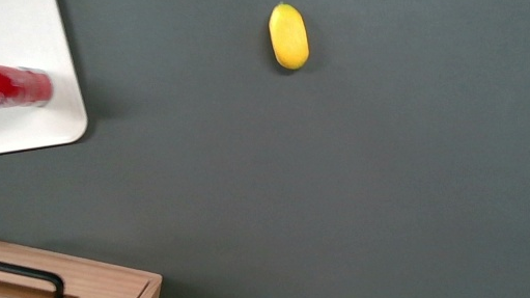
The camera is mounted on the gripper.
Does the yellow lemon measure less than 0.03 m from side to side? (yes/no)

No

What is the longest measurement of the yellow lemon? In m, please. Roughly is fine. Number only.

0.09

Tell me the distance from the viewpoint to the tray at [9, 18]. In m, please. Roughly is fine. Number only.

0.53

